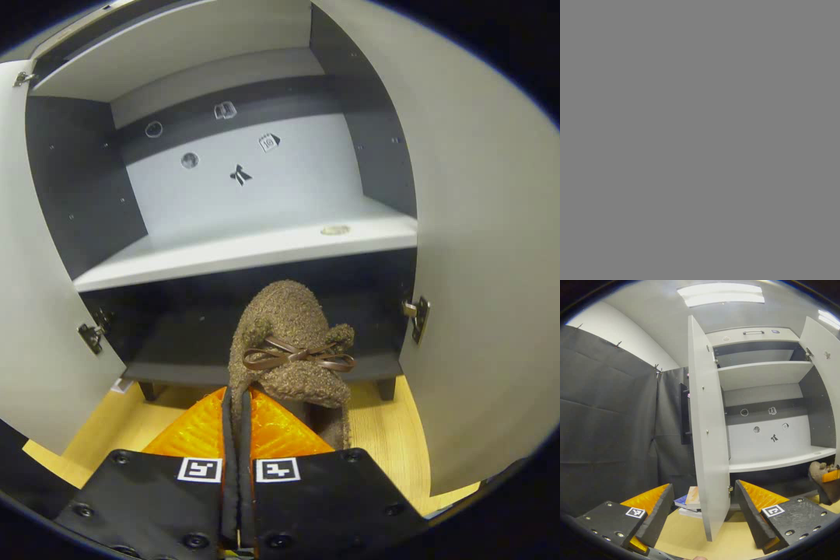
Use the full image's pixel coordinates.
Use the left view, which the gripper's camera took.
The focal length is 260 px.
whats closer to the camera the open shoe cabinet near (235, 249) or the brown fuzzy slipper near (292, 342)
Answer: Closer: the brown fuzzy slipper
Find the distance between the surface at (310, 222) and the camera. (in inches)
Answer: Looks like 14.3 inches.
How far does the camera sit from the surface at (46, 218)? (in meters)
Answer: The surface at (46, 218) sits about 0.239 meters away.
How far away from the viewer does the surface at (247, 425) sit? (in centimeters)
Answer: Approximately 9.1 centimeters.
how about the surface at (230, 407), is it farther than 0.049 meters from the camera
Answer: Yes
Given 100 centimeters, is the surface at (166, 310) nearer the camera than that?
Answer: Yes
